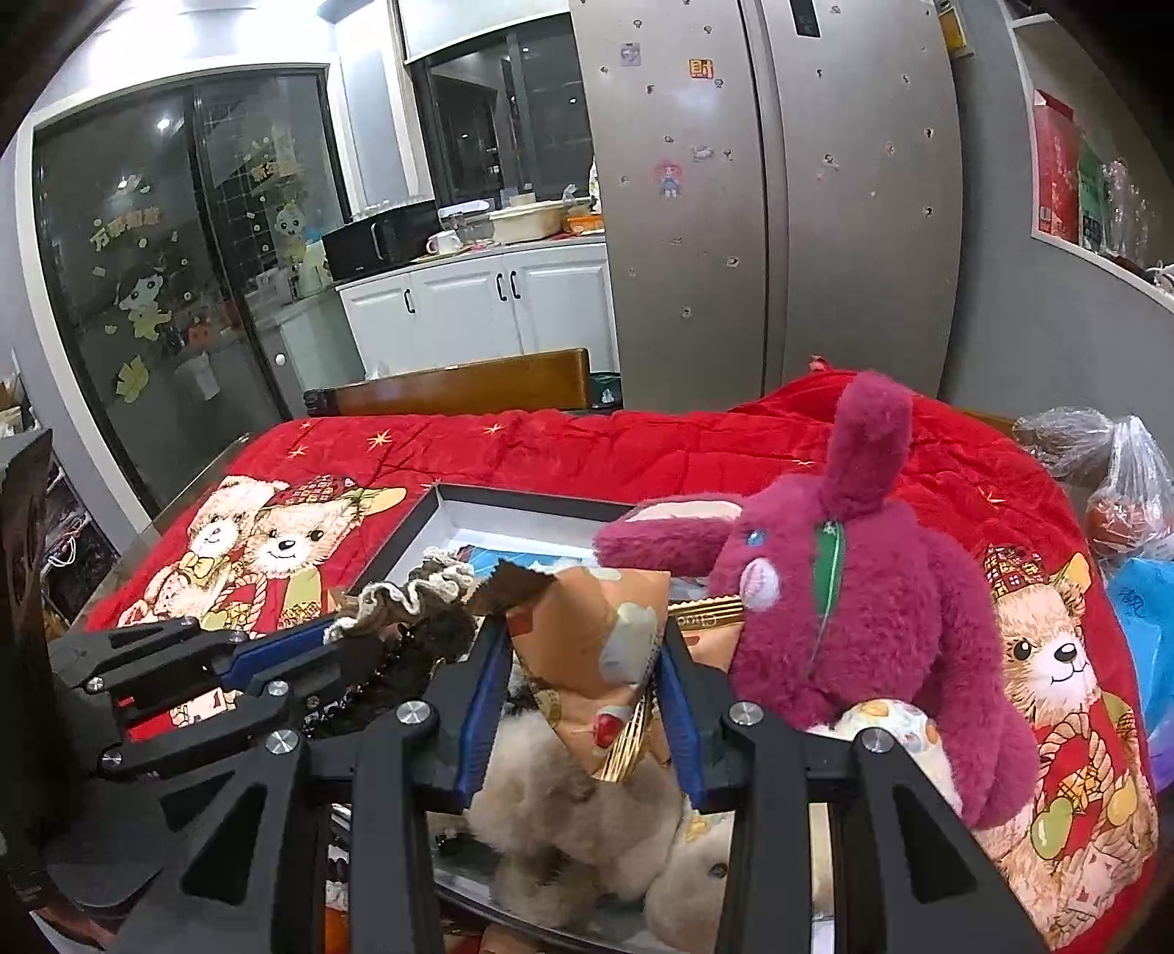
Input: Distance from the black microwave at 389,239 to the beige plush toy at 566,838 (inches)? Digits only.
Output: 77.2
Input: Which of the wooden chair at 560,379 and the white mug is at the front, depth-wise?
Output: wooden chair
